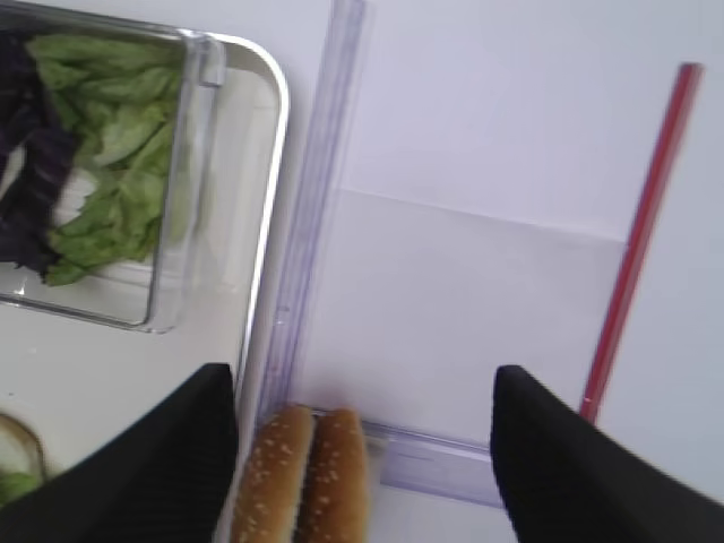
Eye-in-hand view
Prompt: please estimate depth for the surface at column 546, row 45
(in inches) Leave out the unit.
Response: 10.7

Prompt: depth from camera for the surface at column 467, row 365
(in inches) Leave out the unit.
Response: 11.8

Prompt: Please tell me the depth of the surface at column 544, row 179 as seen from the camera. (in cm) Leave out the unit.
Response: 28.1

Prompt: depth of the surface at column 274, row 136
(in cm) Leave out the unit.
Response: 28.6

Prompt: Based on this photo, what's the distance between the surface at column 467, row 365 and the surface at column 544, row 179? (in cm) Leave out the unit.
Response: 10.6

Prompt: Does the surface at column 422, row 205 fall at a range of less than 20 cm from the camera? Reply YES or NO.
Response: NO

